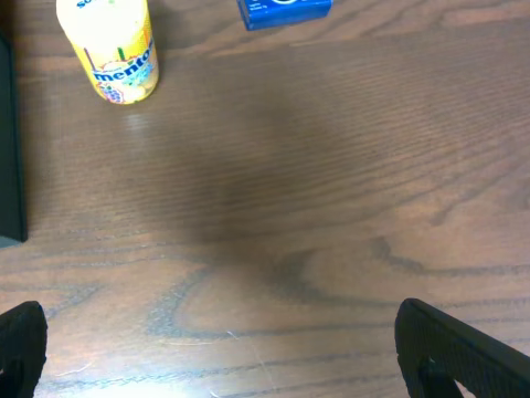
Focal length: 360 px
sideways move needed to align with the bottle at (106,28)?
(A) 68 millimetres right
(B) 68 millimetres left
B
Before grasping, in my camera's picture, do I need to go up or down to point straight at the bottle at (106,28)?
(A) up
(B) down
A
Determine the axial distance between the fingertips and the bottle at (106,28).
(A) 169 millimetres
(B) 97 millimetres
A
